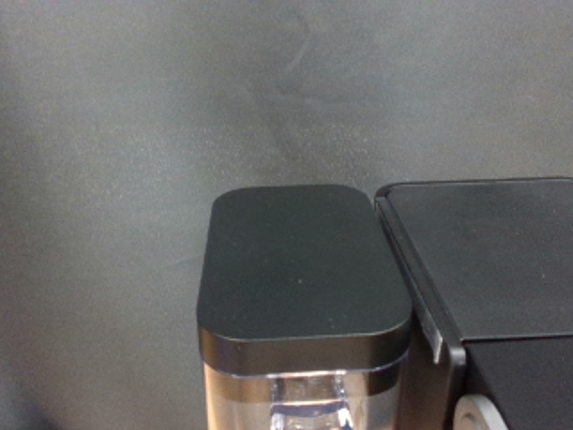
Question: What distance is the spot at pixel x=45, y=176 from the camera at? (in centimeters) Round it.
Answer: roughly 38 centimetres

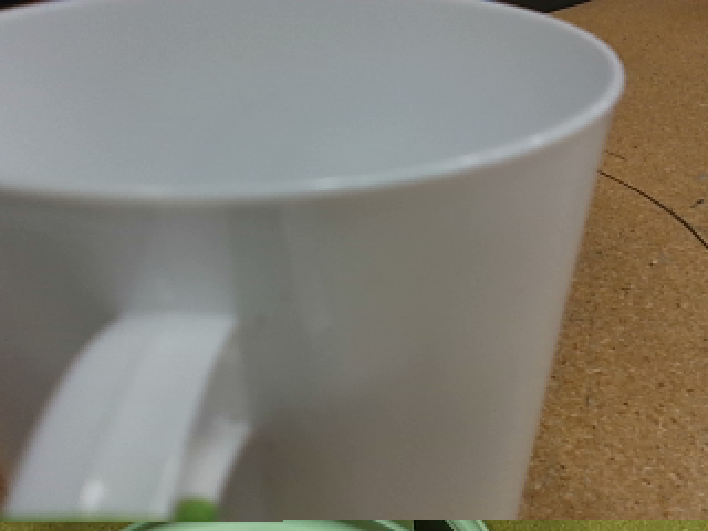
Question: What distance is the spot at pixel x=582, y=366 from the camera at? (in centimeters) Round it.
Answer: roughly 27 centimetres

